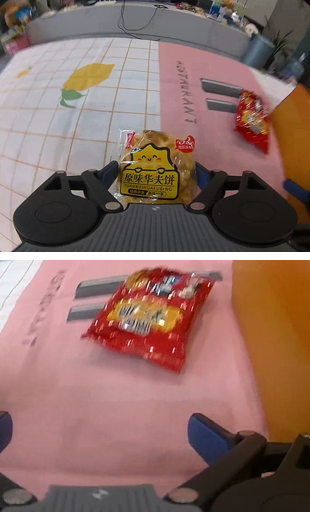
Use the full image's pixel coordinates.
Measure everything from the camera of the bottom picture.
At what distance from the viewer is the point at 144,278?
0.859 ft

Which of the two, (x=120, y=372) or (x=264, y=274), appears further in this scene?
(x=120, y=372)

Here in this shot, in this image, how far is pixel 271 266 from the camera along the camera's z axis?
0.142 m

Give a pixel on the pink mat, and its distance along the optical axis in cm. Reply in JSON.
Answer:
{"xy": [105, 388], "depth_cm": 21.2}

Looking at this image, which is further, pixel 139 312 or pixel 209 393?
pixel 139 312

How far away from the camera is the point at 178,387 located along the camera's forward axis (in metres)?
0.205

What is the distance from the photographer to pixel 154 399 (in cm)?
20.2

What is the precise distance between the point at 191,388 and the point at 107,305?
0.111m

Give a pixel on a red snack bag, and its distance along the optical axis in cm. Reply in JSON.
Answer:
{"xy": [149, 317], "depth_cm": 23.1}

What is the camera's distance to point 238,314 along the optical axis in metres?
0.241

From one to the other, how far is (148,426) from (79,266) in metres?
0.274

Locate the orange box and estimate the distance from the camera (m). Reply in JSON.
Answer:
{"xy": [294, 320], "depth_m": 0.124}

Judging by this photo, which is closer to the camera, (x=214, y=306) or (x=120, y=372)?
(x=120, y=372)

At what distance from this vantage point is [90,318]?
0.271m

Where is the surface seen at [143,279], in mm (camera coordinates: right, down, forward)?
(-9, -101, 259)

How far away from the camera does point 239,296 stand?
0.743 feet

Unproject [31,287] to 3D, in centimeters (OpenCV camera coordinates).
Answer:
(-16.3, -13.0, 33.3)

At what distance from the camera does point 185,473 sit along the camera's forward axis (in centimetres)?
16.3

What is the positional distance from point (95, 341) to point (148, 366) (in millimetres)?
50

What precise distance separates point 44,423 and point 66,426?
0.063 ft
